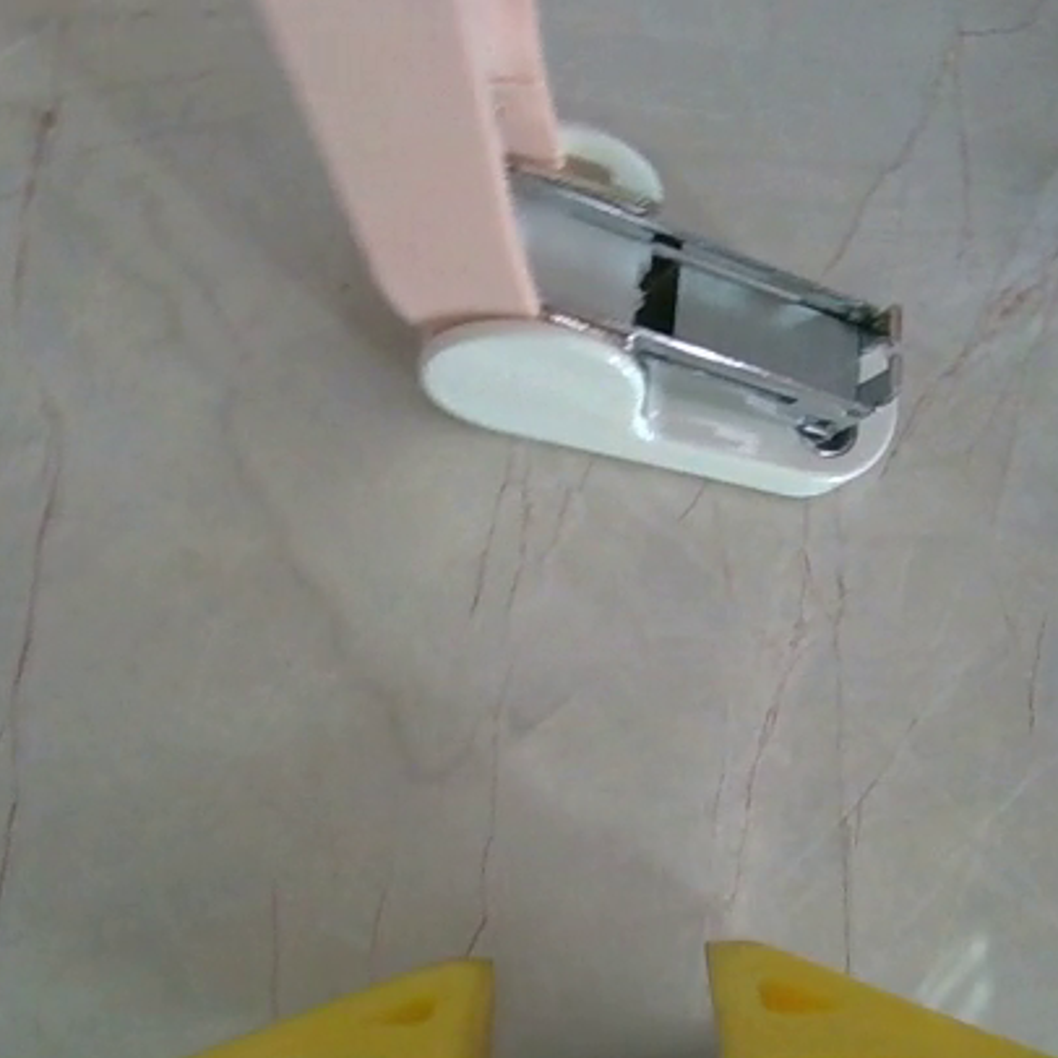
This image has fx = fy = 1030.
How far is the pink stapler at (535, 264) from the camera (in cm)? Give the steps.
Physical size ≈ 3.6 cm
Edges: (426, 390), (636, 151)
Size in pixels = √((636 - 426)² + (390 - 151)²) = 318 px
Depth = focal length × physical size / size in pixels = 1030 × 3.6 / 318 = 11.7 cm
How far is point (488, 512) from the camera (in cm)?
12.7
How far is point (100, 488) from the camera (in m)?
0.112
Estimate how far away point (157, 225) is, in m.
0.120
